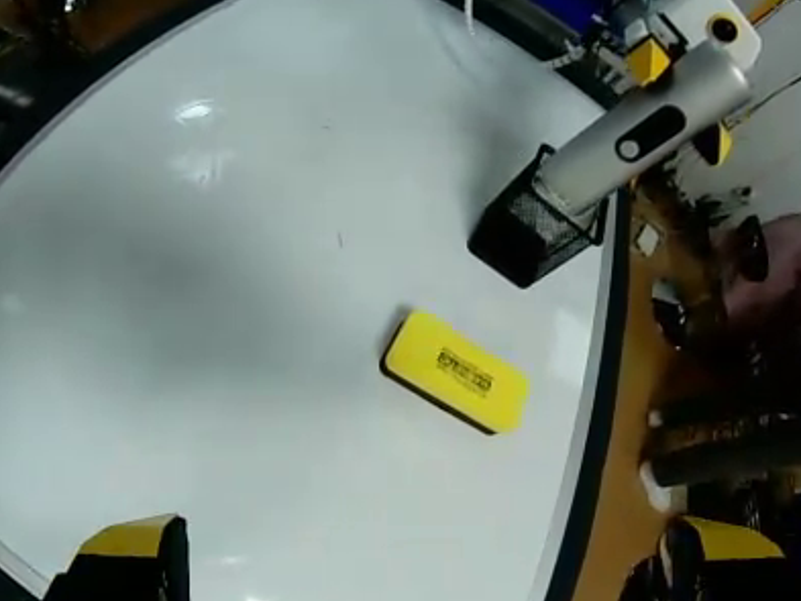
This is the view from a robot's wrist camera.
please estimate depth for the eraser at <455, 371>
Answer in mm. 306
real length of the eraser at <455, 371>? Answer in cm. 11.3
